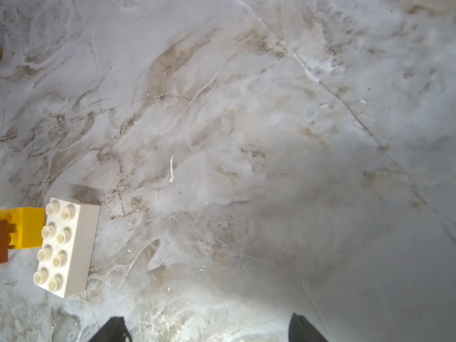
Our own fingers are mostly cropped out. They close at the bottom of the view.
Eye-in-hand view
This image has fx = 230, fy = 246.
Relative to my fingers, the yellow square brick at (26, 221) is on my left.
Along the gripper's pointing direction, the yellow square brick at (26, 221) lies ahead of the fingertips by 9.6 cm.
